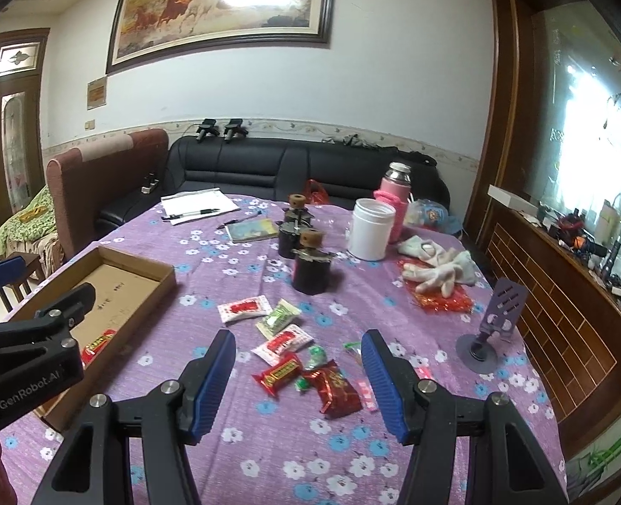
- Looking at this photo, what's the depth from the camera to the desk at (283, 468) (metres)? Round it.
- Approx. 0.17 m.
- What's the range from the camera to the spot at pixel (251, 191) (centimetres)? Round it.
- Approx. 144 cm.
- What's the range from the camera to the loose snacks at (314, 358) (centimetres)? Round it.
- Approx. 28 cm.
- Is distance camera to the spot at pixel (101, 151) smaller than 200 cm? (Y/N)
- Y.
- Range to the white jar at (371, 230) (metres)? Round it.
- Approx. 0.49 m.
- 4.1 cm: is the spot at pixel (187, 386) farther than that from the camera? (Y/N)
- Y.
